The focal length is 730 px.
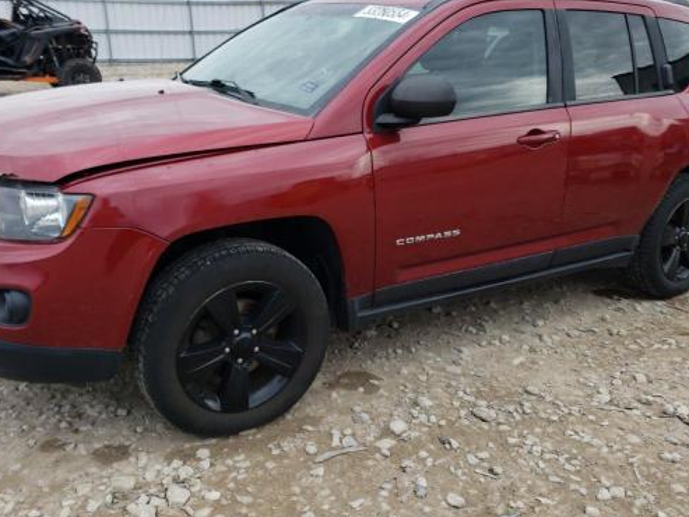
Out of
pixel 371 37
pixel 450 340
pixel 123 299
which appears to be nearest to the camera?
pixel 123 299

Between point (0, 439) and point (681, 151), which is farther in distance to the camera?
point (681, 151)

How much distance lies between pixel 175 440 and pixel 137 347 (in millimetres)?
475

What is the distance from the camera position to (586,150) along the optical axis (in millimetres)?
3462

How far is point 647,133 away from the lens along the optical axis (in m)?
3.69

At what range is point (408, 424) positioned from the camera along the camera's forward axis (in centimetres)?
301

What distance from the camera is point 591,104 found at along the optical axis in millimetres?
3517

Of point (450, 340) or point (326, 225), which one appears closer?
point (326, 225)

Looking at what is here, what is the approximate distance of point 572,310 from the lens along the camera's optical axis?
4.15m

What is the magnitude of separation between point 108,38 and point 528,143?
68.0 ft

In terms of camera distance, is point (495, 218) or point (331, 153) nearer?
point (331, 153)

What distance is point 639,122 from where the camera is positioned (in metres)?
3.65

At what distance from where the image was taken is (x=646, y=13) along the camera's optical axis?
3841mm

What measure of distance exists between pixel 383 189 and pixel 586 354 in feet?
4.95

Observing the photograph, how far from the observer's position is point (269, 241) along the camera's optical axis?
2.97 metres

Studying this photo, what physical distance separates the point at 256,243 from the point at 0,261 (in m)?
0.86

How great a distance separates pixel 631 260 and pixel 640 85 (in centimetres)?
96

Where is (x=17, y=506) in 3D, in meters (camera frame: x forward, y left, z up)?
(2.48, 1.10, -0.84)

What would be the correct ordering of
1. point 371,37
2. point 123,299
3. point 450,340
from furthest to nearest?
1. point 450,340
2. point 371,37
3. point 123,299

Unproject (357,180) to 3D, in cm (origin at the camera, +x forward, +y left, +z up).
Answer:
(281, -5, 30)

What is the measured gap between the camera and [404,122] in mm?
2835

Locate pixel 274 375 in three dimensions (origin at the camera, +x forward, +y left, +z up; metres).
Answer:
(2.92, 0.28, -0.47)

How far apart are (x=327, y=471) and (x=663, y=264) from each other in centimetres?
251
